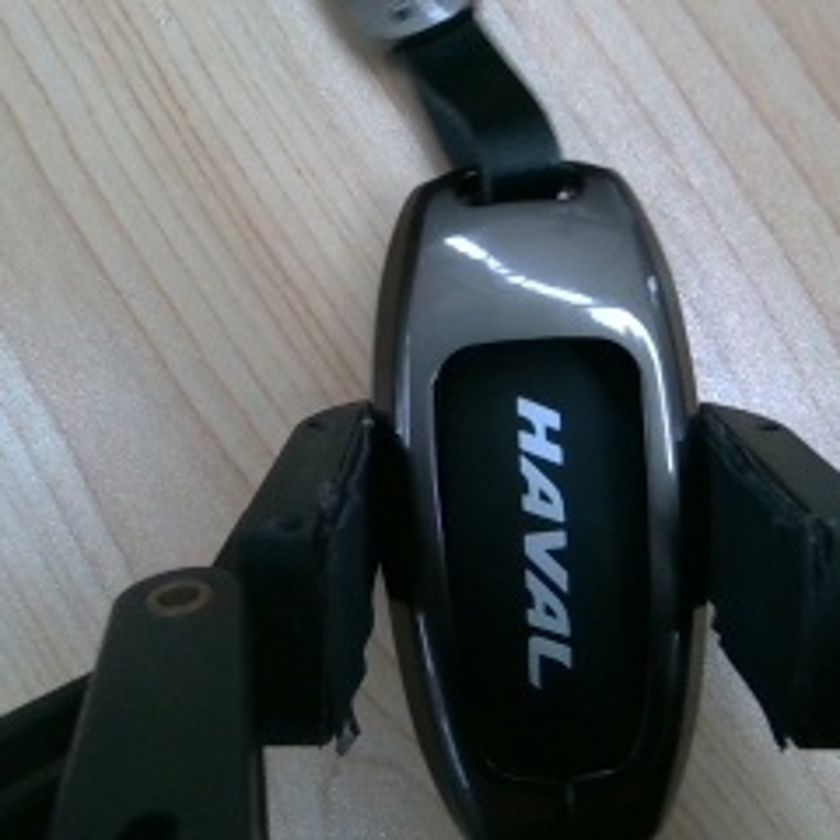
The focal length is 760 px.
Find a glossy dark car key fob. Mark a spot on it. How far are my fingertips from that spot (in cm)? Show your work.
Where the fingertips would meet: pixel (531, 463), depth ≈ 11.2 cm
Glossy dark car key fob: pixel (530, 358), depth ≈ 8.4 cm
Ahead = object depth - fingertip depth = 8.4 - 11.2 = -2.8 cm
Right of the fingertips ≈ -0.2 cm
Down from the fingertips ≈ -1.3 cm
Distance = √(ahead² + right² + down²) = √((-2.8)² + (-0.2)² + (-1.3)²) = 3.1 cm
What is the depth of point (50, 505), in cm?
11.0
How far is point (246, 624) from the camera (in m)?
0.063
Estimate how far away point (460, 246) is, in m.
0.083
